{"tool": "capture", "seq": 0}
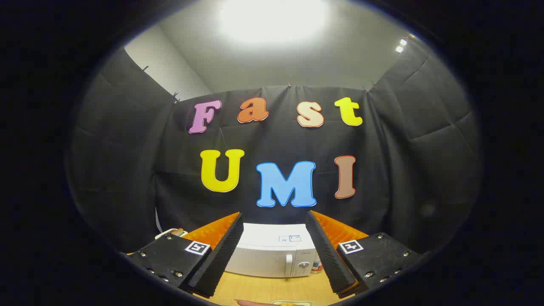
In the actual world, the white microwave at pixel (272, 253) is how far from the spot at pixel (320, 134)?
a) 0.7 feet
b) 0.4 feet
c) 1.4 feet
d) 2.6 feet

d)

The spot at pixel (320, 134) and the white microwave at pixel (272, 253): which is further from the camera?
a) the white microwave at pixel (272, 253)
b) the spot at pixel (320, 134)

b)

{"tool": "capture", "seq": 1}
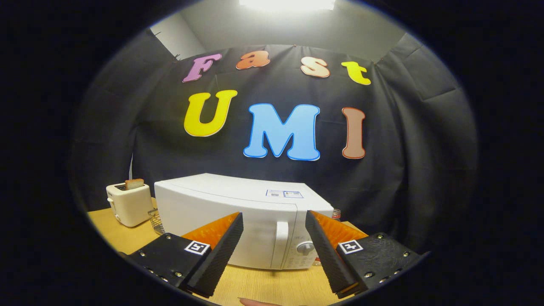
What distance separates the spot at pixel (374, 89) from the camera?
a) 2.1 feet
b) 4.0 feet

a)

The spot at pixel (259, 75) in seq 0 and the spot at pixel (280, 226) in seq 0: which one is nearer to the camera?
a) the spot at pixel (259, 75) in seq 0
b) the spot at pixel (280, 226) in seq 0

b)

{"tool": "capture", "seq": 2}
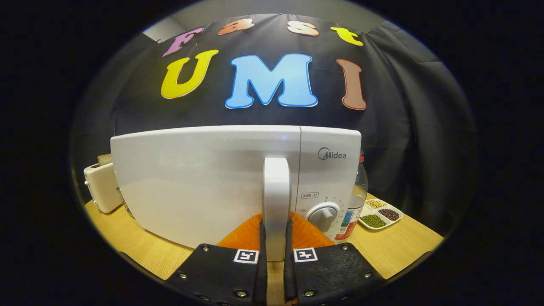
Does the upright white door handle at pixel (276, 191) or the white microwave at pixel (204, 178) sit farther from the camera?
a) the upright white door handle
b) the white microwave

b)

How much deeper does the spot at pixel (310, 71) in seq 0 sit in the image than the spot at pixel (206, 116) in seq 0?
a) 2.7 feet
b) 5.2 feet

a)

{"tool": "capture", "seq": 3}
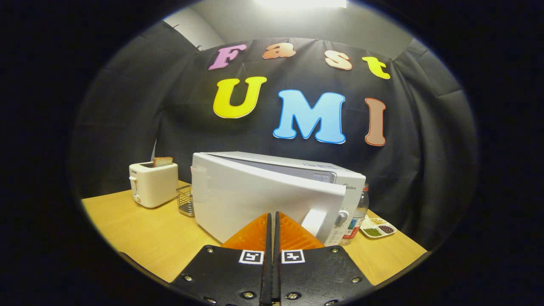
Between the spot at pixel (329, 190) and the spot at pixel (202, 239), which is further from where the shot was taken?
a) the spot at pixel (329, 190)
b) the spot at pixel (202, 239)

b)

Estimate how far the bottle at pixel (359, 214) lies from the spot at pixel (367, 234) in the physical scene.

0.5 feet

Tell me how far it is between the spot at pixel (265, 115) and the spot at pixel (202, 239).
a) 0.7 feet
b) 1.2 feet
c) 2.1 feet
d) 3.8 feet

c)

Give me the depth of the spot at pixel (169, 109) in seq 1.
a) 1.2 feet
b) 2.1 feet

b)

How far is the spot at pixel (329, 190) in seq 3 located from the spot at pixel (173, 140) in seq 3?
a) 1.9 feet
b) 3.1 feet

b)

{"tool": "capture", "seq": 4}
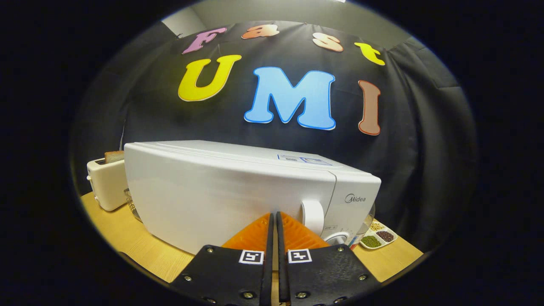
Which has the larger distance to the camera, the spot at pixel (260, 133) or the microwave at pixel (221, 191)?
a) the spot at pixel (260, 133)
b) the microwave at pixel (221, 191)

a)

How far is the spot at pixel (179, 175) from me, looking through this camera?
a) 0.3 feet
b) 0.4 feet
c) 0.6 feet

b)

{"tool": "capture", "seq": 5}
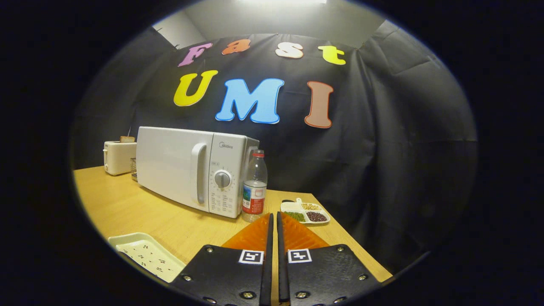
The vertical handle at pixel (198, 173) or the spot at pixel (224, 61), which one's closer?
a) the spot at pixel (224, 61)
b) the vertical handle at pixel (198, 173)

b)

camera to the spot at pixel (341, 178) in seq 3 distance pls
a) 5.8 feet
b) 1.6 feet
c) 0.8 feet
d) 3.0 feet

c)

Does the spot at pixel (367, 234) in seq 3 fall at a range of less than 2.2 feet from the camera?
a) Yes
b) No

a)

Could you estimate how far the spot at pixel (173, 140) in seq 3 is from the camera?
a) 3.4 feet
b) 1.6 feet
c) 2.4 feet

c)

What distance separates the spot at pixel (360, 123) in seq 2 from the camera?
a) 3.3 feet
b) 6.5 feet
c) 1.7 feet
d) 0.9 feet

c)

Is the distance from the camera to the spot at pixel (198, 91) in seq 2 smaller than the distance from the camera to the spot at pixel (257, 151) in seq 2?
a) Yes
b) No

b)

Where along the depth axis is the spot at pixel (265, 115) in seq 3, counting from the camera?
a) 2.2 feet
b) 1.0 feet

a)

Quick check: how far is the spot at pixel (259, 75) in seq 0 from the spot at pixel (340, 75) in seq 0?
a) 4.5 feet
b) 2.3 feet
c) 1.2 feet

a)

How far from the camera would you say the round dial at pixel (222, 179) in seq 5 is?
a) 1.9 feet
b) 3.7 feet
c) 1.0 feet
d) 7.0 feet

c)

